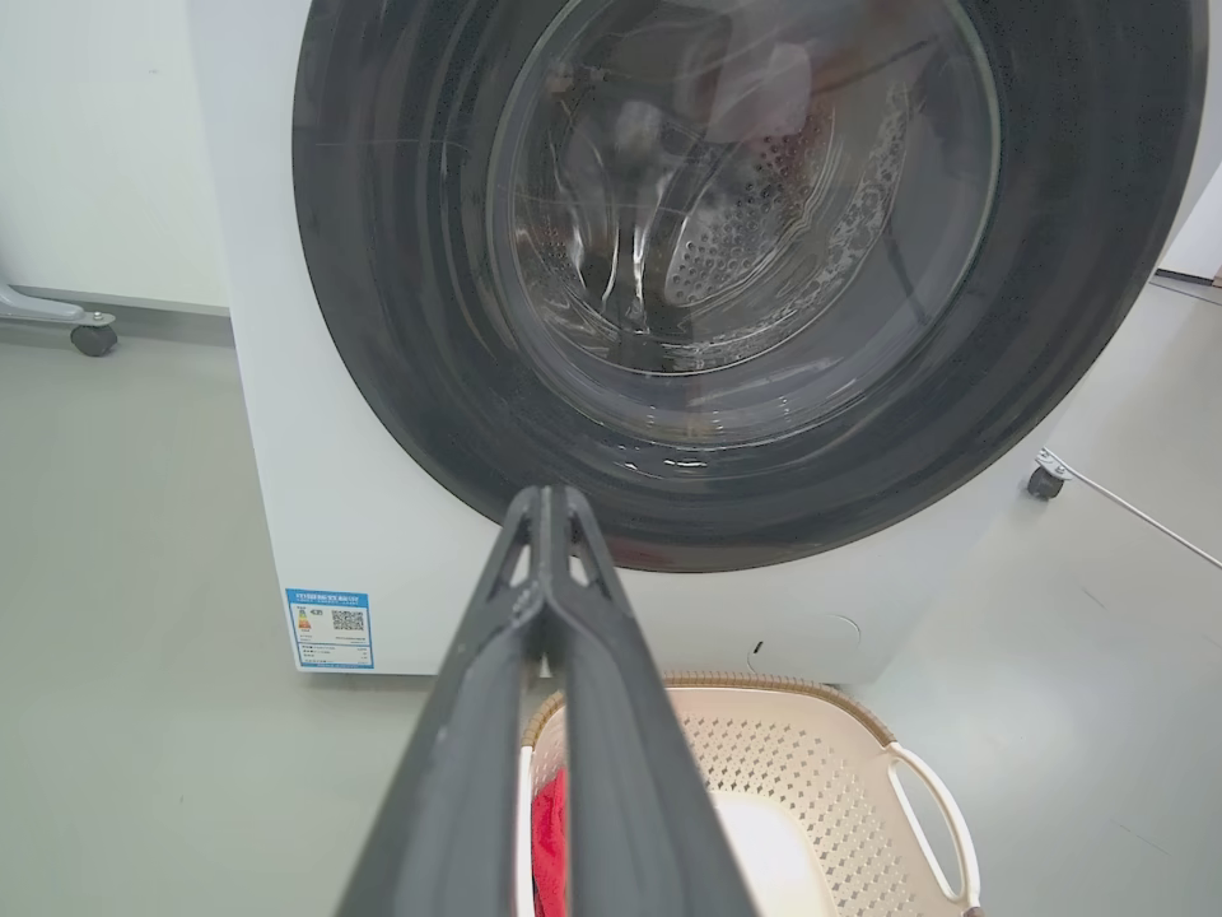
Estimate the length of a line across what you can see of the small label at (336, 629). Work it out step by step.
Actual size ≈ 7.4 cm
Endpoints: (292, 629), (369, 629)
Size in the image = 369 − 292 = 77 px
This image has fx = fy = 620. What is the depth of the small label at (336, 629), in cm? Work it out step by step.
Depth = focal length × actual size / size in the image = 620 × 7.4 / 77 = 59.6 cm
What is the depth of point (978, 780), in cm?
63.6
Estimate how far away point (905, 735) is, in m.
0.658
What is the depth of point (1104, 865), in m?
0.582
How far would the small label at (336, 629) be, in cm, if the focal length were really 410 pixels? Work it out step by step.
Depth = focal length × actual size / size in the image = 410 × 7.4 / 77 = 39.4 cm
